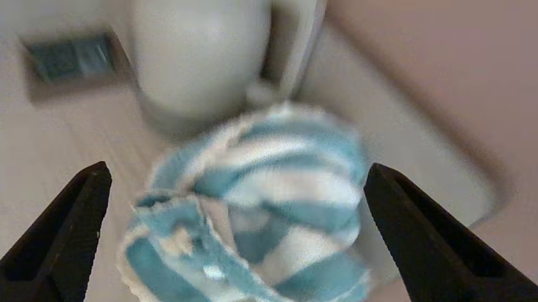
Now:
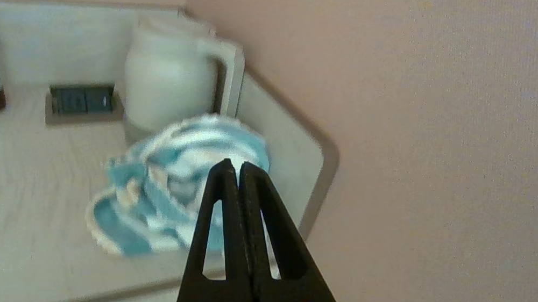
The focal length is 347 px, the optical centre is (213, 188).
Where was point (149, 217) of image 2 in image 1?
[206, 266]
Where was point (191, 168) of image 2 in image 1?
[261, 196]
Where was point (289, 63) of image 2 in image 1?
[419, 16]
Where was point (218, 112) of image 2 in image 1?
[275, 81]
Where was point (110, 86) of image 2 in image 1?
[106, 33]
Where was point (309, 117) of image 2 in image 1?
[451, 115]
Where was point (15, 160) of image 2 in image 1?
[0, 170]
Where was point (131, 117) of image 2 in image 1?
[148, 92]
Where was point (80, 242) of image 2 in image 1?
[115, 299]
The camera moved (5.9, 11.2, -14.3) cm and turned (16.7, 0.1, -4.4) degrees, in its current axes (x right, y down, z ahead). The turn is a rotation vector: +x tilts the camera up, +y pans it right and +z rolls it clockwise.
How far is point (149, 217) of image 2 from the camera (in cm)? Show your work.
In image 1: (206, 266)
Lens distortion: small
Without the rotation = (206, 266) rotated by (-16.7, -0.1, 4.4) degrees = (194, 382)
Disparity in y = 382 - 217 = 165 px
Pixels from centre = 382 - 188 = 194 px
Depth = (focal length * move down - pixels from centre * move ahead) / disparity = (347 * 11.2 - 194 * (-14.3)) / 165 = (3886.4 - (-2774.2)) / 165 = 6660.6 / 165 = 40.4 cm
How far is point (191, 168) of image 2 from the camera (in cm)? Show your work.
In image 1: (261, 196)
Lens distortion: small
Without the rotation = (261, 196) rotated by (-16.7, -0.1, 4.4) degrees = (258, 305)
Disparity in y = 305 - 168 = 137 px
Pixels from centre = 305 - 188 = 117 px
Depth = (focal length * move down - pixels from centre * move ahead) / disparity = (347 * 11.2 - 117 * (-14.3)) / 137 = (3886.4 - (-1673.1)) / 137 = 5559.5 / 137 = 40.6 cm
